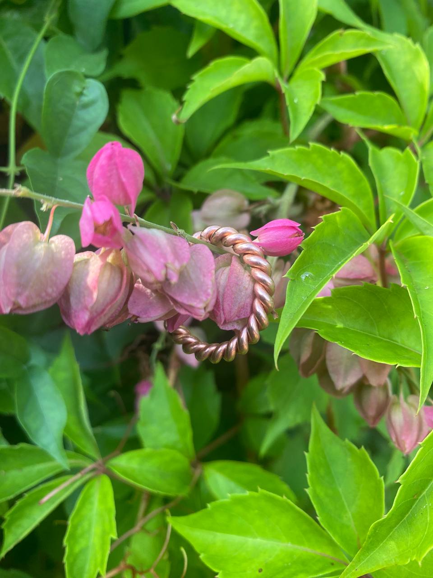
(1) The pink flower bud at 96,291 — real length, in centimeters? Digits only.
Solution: 1.4
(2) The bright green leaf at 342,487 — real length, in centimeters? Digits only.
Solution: 2.8
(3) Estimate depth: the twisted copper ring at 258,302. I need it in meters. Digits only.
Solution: 0.121
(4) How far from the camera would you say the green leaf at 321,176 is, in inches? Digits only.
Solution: 5.7
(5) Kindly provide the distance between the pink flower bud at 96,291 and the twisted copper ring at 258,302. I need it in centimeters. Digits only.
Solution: 2.6
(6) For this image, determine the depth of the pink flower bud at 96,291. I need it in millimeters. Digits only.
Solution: 116
